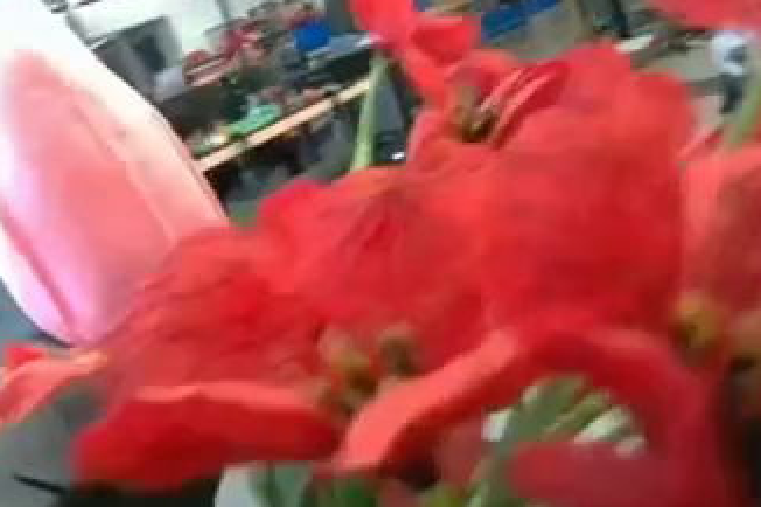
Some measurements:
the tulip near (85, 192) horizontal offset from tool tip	5.6 centimetres left
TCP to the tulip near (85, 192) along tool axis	1.8 centimetres
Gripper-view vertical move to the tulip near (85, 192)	up
